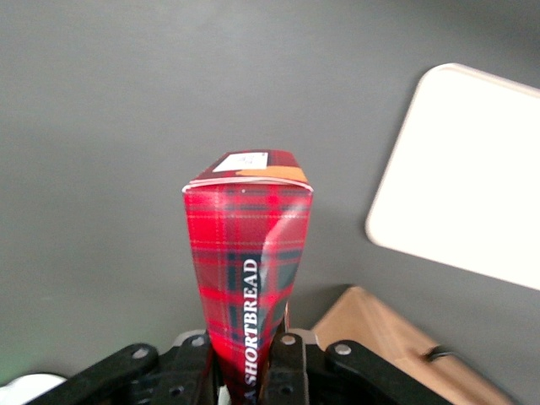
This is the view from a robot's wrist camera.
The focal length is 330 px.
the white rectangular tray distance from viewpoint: 47.9 centimetres
